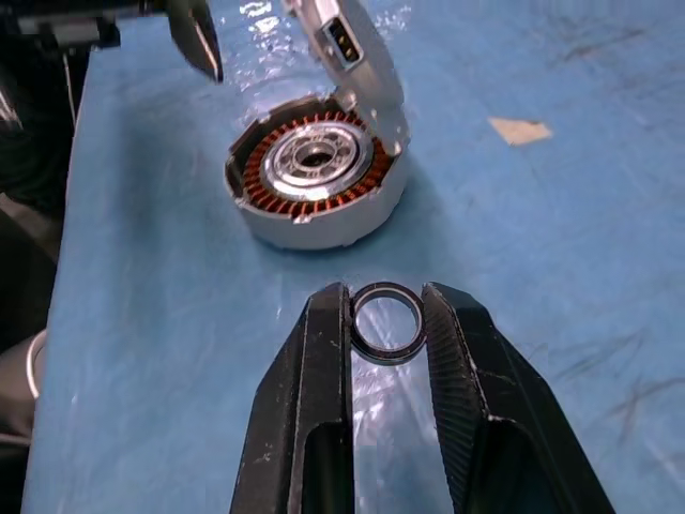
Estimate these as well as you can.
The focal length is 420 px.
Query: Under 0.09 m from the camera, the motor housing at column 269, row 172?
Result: no
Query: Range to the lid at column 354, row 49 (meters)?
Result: approx. 0.154 m
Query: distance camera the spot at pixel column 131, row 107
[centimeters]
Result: approx. 32.6 cm
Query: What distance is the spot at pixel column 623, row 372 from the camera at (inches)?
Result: approx. 6.0 in
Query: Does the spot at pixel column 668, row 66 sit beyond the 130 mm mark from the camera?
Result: yes
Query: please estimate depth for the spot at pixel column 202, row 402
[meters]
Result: approx. 0.174 m
